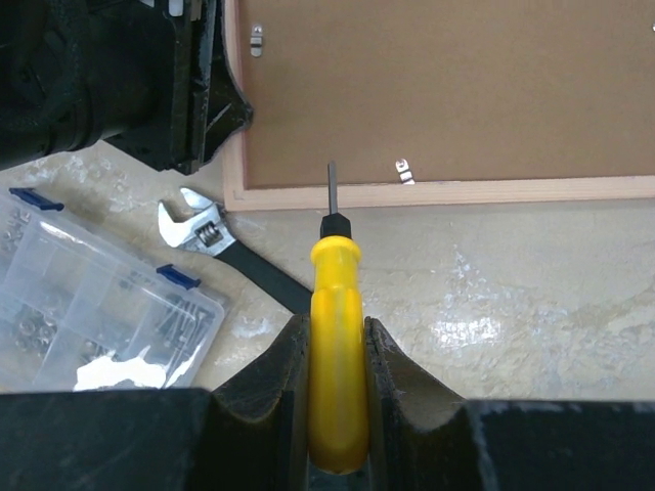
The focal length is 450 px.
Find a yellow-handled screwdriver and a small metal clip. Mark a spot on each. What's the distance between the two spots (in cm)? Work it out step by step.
Yellow-handled screwdriver: at (336, 391), depth: about 11.2 cm
Small metal clip: at (257, 28), depth: about 31.8 cm
Difference across the image: about 20.6 cm
Depth difference = 31.8 - 11.2 = 20.6 cm
Distance = sqrt(difference across the image^2 + depth difference^2) = sqrt(20.6^2 + 20.6^2) = 29.1 cm
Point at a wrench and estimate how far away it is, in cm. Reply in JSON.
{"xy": [201, 234], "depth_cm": 34.1}
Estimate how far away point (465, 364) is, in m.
0.350
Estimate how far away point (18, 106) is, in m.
0.162
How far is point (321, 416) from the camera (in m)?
0.107
